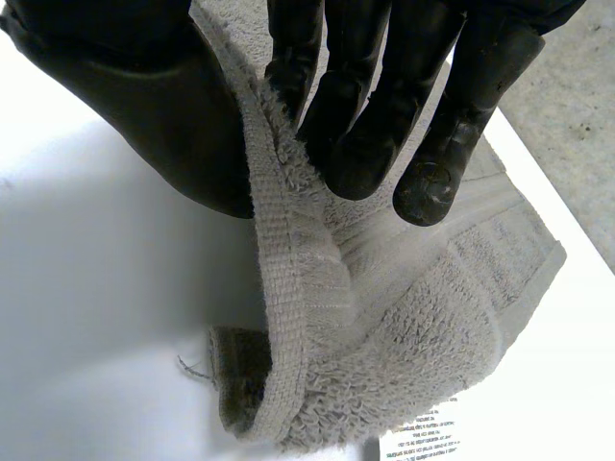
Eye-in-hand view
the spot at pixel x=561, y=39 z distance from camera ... 21.5 inches
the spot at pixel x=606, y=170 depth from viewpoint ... 21.2 inches
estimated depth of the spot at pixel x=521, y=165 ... 20.5 inches
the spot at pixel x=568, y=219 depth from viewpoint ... 21.3 inches
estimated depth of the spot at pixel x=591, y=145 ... 21.4 inches
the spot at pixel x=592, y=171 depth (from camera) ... 21.6 inches
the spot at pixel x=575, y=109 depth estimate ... 21.6 inches
